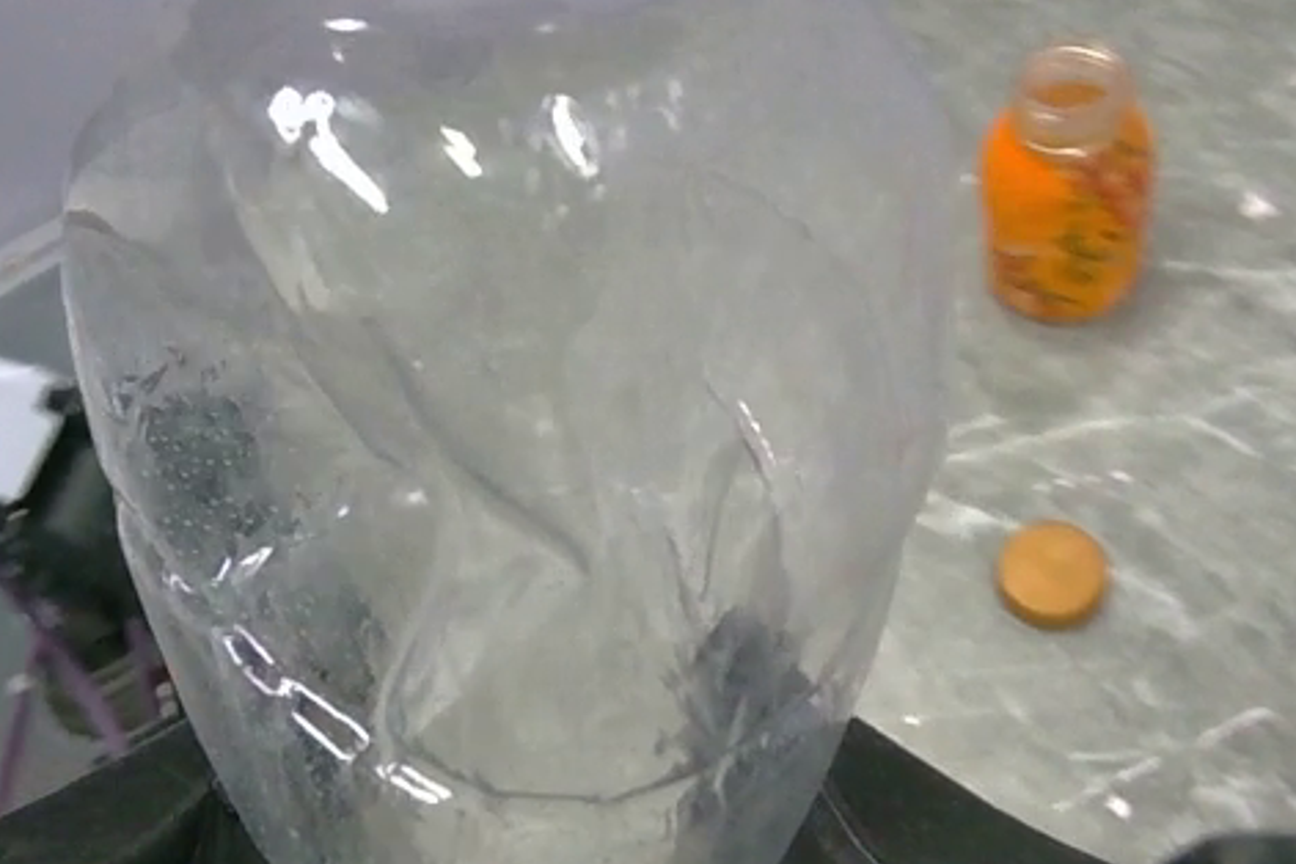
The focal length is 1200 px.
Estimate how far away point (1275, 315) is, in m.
0.475
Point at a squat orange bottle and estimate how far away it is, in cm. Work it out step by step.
Pixel: (1066, 155)
Endpoints: (980, 172), (1147, 190)
Span in the image = √((1147 − 980)² + (190 − 172)²) = 168 px
Real span ≈ 6.0 cm
Depth = focal length × real span ÷ span in the image = 1200 × 6.0 ÷ 168 = 42.9 cm
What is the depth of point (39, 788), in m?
0.551
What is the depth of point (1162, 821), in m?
0.413
